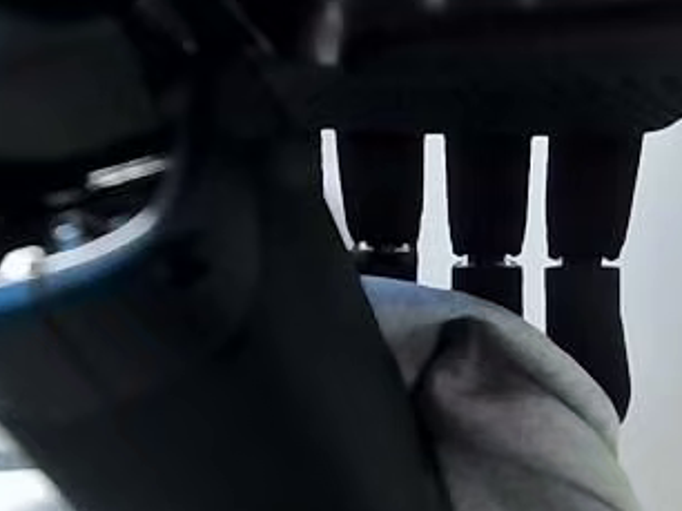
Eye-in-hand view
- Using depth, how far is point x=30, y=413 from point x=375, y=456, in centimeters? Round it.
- Approximately 3 cm.
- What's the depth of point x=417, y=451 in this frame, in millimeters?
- Its depth is about 78 mm.
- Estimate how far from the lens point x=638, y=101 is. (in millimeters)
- Estimated at 73 mm.
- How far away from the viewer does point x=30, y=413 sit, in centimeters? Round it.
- Around 6 cm.
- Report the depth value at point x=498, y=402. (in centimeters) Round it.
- Its depth is about 9 cm.
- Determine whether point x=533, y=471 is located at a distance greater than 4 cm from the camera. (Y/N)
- Y.
